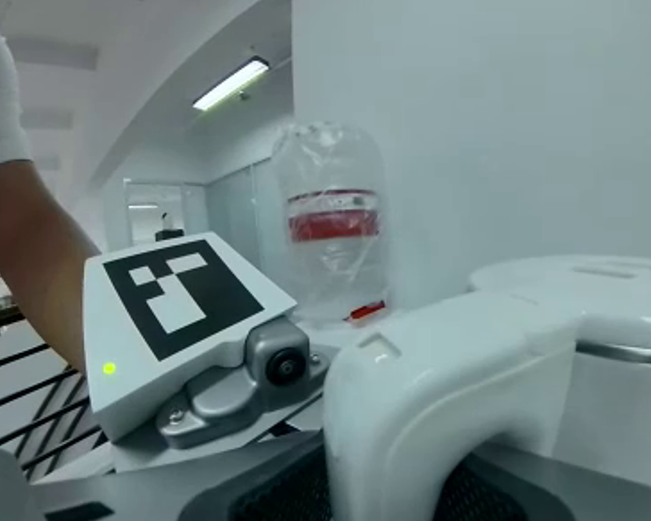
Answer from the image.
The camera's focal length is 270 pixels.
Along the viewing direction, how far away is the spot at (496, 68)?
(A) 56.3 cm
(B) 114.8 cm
(A) 56.3 cm
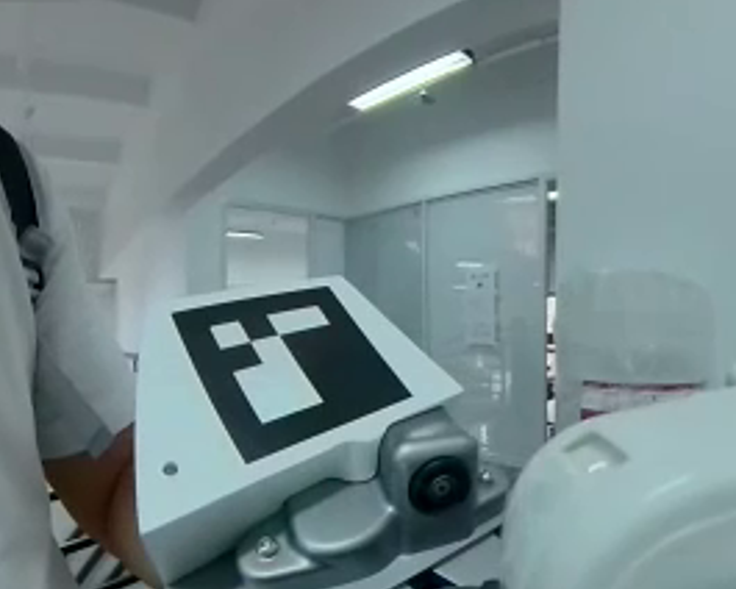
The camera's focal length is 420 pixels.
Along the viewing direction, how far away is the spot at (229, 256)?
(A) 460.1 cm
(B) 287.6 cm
(A) 460.1 cm
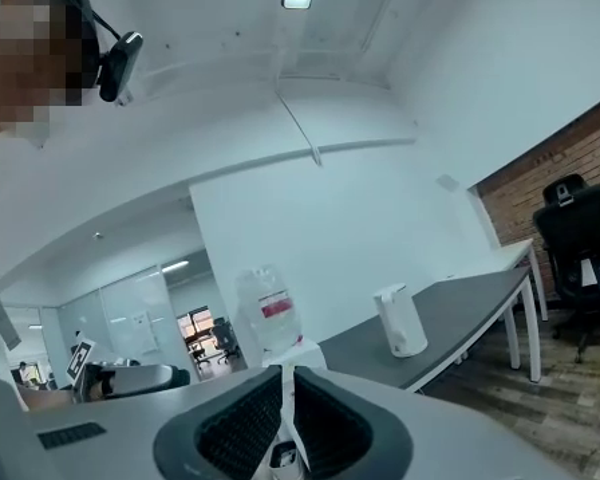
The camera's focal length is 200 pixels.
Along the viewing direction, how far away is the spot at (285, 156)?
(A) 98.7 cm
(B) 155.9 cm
(B) 155.9 cm
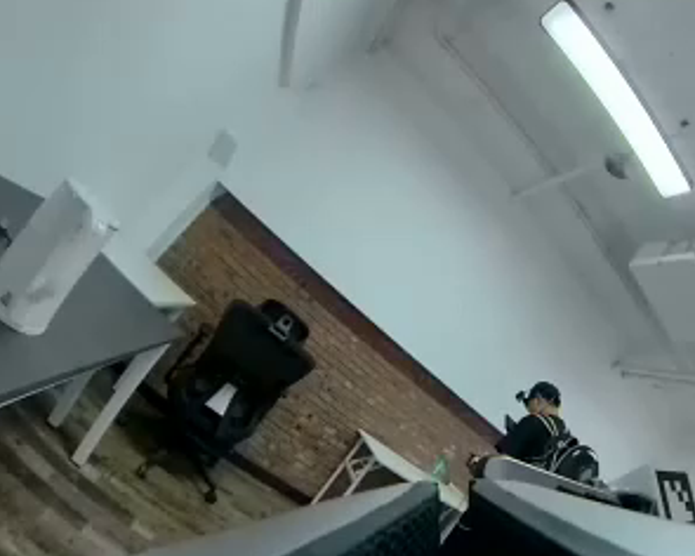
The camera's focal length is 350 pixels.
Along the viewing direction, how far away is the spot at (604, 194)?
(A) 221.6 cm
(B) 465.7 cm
(A) 221.6 cm
